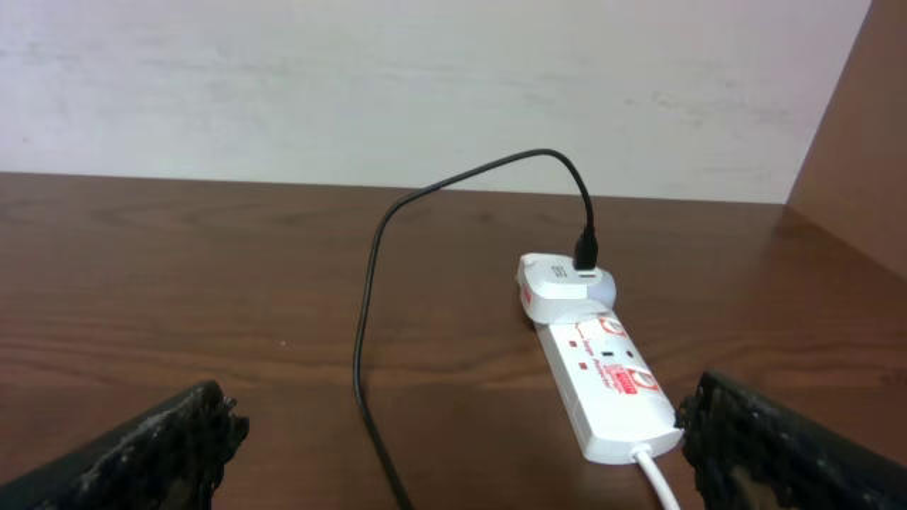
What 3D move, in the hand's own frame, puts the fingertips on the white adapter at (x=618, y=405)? right: 4.1 inches, down: 5.3 inches and forward: 5.9 inches
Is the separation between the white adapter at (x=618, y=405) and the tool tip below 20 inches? yes
